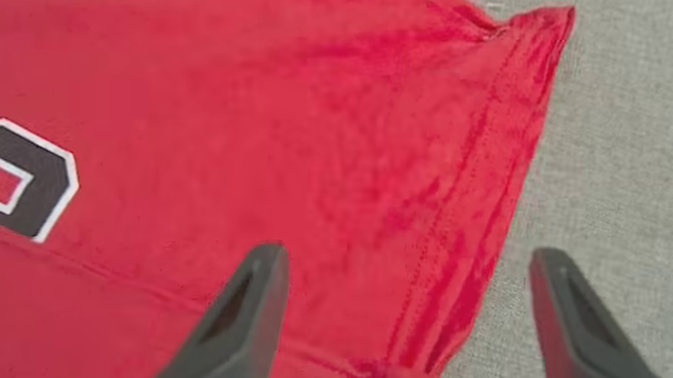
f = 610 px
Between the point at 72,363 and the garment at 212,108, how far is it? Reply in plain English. The segment joining the garment at 212,108 and the point at 72,363 has a length of 10.4 centimeters.
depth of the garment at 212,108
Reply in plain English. The camera sees the garment at 212,108 at a depth of 24.2 centimeters.
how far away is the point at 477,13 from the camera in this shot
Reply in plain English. The image puts the point at 477,13 at a depth of 25.3 centimeters.
